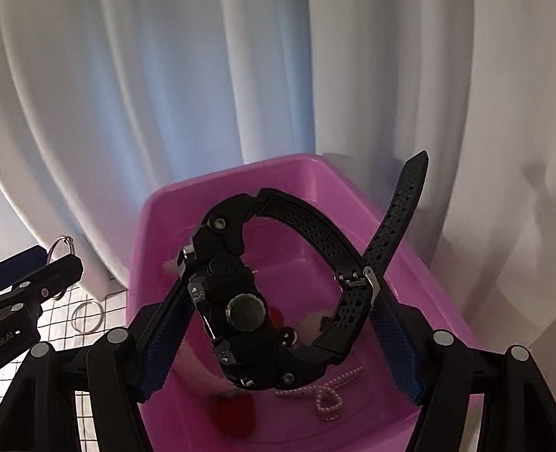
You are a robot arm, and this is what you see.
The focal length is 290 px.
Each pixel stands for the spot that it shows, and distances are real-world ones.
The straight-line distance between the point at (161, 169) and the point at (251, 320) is 34 centimetres.
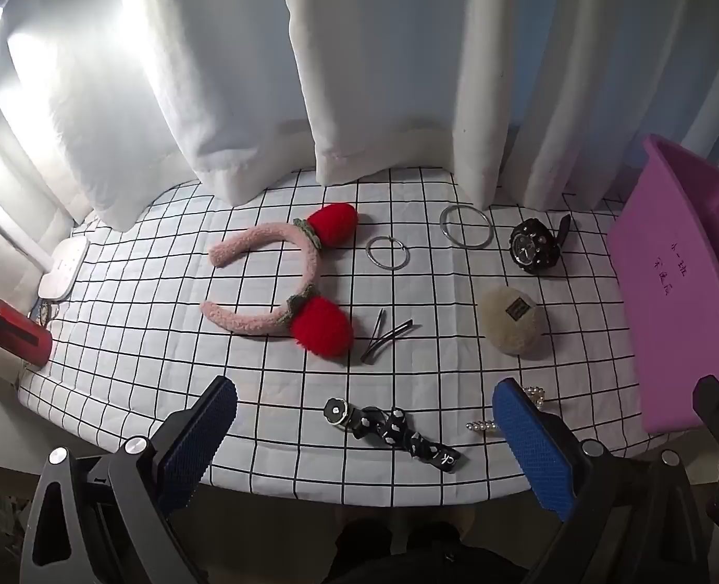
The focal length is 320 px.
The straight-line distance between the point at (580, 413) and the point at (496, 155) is 32 centimetres.
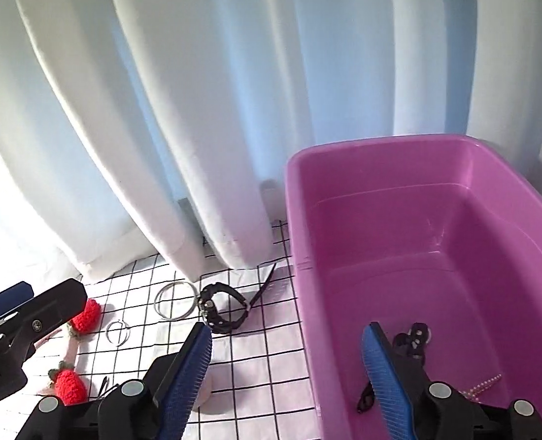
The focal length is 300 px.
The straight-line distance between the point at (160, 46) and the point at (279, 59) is 12 centimetres.
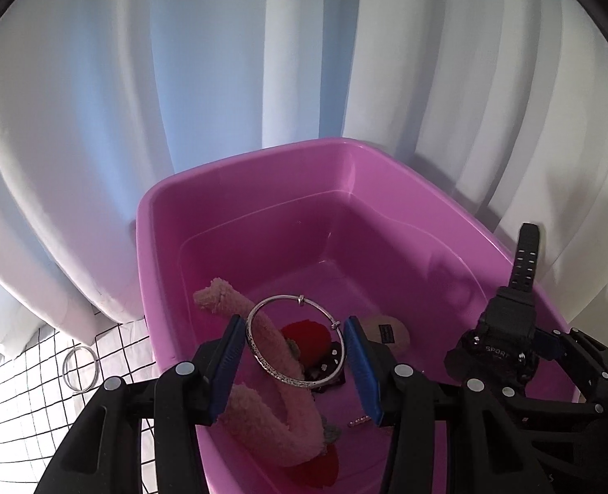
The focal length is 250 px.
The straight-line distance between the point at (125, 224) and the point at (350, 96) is 32 centimetres.
